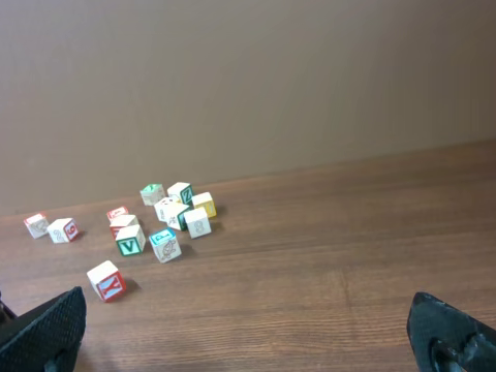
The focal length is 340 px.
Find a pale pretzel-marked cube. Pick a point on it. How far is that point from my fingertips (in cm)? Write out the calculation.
Where the fingertips would meet: pixel (246, 308), depth ≈ 9.5 cm
Pale pretzel-marked cube: pixel (195, 216), depth ≈ 47.7 cm
Forward = object depth - fingertip depth = 47.7 - 9.5 = 38.2 cm
Right of the fingertips ≈ -7.2 cm
Down from the fingertips ≈ 0.9 cm
Distance = √(forward² + right² + down²) = √(38.2² + (-7.2)² + 0.9²) = 38.9 cm
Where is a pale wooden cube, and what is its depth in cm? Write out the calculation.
Location: (163, 242)
Edge pixels: (159, 231), (171, 259)
Size in pixels = √((171 - 159)² + (259 - 231)²) = 30 px
Actual size ≈ 3.9 cm
Distance = focal length × actual size / size in pixels = 340 × 3.9 / 30 = 44.2 cm
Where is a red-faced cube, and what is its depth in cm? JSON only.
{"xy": [62, 228], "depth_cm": 53.2}
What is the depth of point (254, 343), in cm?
30.1
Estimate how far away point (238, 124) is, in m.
0.601
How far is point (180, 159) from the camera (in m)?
0.637
